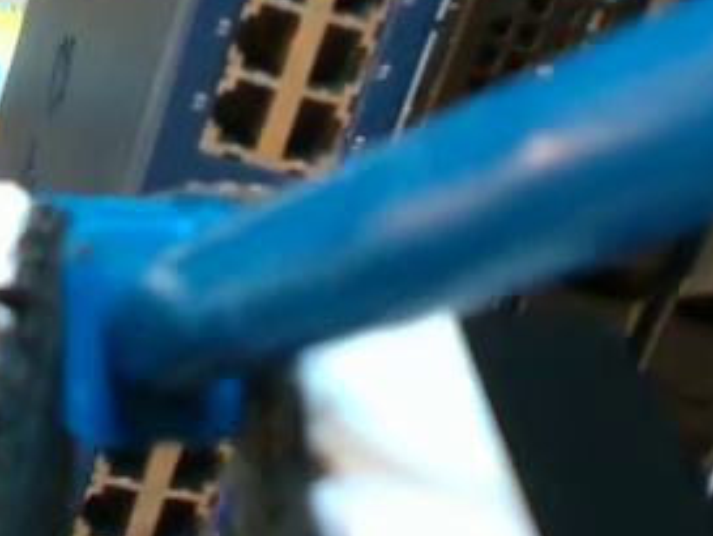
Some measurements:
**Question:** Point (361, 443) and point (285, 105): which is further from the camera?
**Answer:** point (285, 105)

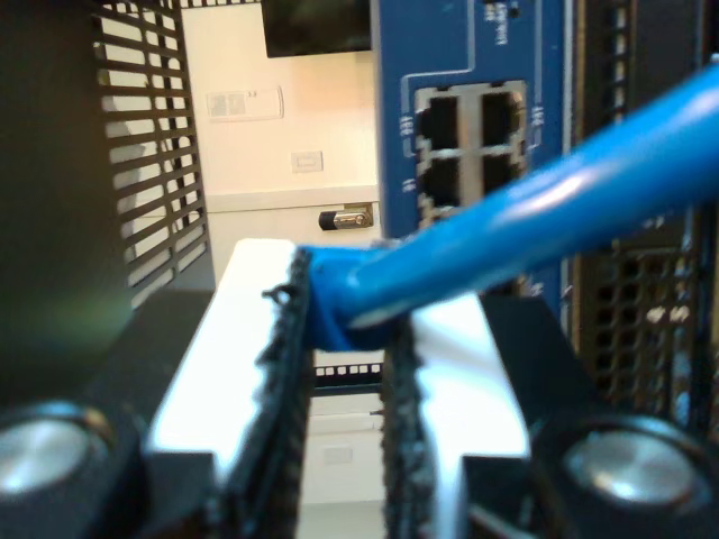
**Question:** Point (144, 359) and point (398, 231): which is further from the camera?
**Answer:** point (398, 231)

